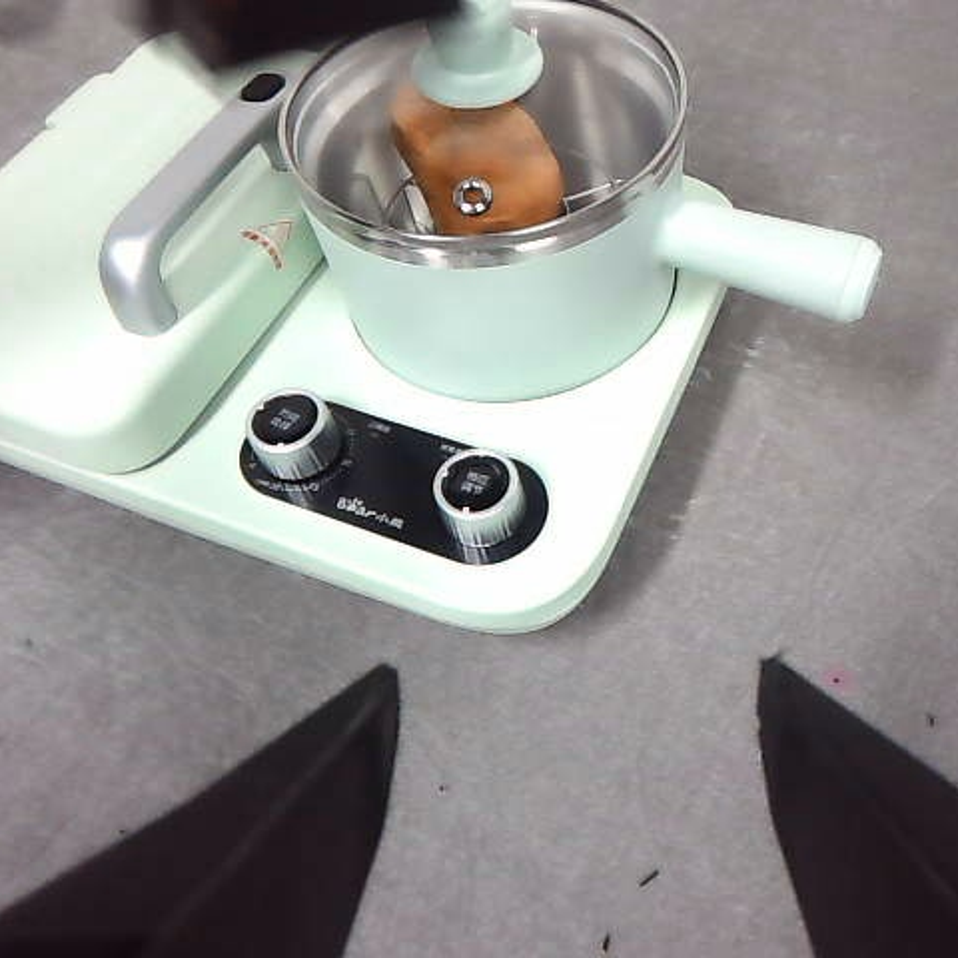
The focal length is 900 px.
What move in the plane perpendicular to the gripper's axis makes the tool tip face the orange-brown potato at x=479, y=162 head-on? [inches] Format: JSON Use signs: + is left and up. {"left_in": 1.4, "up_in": 2.3}
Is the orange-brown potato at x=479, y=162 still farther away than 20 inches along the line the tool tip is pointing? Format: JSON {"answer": false}
